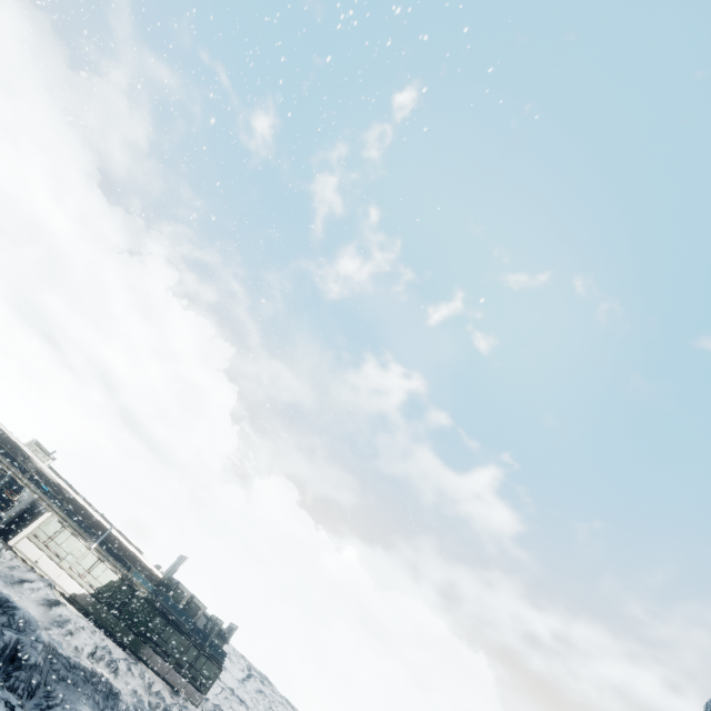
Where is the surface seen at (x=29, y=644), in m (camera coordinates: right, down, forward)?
(-11.92, 10.58, 12.99)

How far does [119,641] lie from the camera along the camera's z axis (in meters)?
25.9

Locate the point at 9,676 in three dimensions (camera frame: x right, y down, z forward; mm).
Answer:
(-11461, 10614, 11773)

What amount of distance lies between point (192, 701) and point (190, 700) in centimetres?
20

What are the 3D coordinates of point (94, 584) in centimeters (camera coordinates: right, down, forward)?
(-1920, 1691, 2620)

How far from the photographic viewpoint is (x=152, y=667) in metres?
26.4

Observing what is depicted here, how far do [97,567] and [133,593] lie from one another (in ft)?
11.2

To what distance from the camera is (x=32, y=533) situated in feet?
83.2

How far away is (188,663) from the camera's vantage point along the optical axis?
90.4 feet

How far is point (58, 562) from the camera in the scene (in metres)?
25.5

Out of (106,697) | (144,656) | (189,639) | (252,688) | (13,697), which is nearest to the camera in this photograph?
(13,697)

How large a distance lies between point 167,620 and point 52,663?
17243 millimetres

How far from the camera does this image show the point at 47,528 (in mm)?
25859

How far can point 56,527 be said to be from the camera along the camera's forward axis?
26.2m

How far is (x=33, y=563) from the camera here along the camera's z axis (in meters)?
24.9

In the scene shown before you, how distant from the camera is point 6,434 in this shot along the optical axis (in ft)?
93.4

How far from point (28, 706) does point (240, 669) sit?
4630cm

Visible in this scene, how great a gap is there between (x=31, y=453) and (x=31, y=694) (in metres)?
23.4

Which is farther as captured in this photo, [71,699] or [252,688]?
[252,688]

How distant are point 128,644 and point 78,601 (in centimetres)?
485

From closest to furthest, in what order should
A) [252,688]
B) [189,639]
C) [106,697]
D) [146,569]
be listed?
[106,697] → [189,639] → [146,569] → [252,688]

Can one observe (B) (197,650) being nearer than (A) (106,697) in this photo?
No
